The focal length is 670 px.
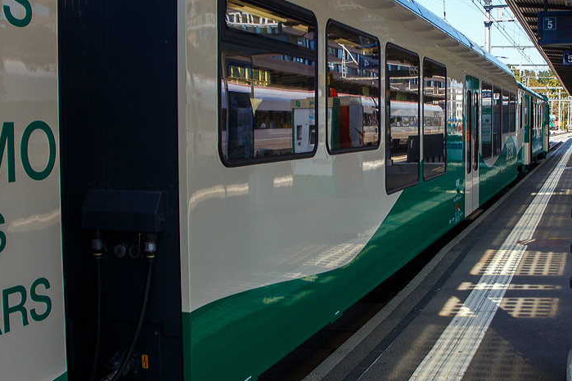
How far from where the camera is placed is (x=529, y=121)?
2094cm

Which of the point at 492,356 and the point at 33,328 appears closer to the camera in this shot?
the point at 33,328

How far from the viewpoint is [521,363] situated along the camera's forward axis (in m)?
4.51

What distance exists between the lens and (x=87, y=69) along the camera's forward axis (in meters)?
3.38

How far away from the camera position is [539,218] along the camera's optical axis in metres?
11.2

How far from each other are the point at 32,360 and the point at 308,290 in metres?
2.17

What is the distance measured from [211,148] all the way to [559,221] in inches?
357

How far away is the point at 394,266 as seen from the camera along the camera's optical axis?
21.2ft

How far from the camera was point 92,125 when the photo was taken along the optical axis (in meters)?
3.39

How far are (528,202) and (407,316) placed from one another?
8834 millimetres

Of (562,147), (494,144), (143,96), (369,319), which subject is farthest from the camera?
(562,147)

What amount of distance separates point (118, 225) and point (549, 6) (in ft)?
51.3

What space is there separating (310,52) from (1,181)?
244 centimetres

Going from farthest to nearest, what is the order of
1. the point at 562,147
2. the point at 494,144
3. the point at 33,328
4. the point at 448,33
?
the point at 562,147 → the point at 494,144 → the point at 448,33 → the point at 33,328

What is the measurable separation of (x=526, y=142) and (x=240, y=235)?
1852 cm

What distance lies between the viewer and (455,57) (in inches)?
352

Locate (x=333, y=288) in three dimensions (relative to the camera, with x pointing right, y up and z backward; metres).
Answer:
(0.35, -0.70, -4.85)

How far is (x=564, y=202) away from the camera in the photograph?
13.3m

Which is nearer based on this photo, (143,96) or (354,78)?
(143,96)

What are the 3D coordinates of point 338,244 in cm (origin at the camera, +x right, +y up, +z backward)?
(39, -40, -494)

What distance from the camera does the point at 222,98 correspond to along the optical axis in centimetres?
342

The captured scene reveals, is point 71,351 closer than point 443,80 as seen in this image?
Yes

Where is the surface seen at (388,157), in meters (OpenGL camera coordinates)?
(0.95, 0.31, -6.11)
